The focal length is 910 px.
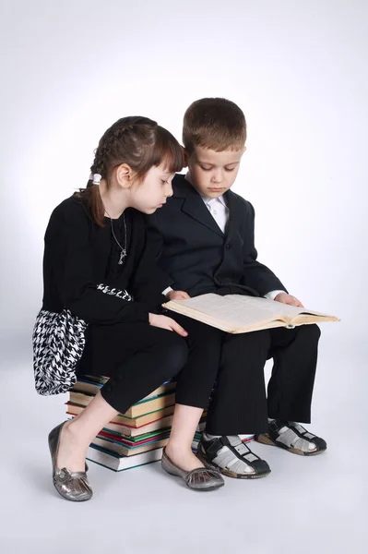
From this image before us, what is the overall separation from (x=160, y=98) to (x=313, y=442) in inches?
81.6

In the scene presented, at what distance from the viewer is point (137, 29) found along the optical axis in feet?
13.6

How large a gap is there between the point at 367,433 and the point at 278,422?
294 mm

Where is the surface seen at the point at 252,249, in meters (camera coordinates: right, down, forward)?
(0.22, -0.09, 2.92)

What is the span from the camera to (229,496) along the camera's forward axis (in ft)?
7.56

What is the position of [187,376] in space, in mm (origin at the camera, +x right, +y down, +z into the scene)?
(10, 266, 2434)

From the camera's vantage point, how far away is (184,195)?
2758mm

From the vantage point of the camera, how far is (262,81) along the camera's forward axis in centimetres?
424

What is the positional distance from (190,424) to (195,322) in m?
0.28

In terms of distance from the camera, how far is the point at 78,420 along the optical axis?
2.34 meters

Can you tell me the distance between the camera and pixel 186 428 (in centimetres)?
242

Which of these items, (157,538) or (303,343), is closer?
(157,538)

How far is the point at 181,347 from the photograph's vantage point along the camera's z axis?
2371 millimetres

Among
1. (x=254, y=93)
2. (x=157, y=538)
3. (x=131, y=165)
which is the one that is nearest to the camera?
(x=157, y=538)

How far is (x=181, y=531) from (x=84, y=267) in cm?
73

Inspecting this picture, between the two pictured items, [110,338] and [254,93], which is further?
[254,93]

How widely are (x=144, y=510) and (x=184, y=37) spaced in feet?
8.52

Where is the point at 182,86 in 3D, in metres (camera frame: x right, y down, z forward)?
(-0.01, -0.88, 4.21)

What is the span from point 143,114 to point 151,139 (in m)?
1.76

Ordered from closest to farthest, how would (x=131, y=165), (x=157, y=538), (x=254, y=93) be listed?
(x=157, y=538) < (x=131, y=165) < (x=254, y=93)

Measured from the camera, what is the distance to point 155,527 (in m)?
2.11

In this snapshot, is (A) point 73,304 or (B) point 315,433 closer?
(A) point 73,304

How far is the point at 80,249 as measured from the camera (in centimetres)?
240
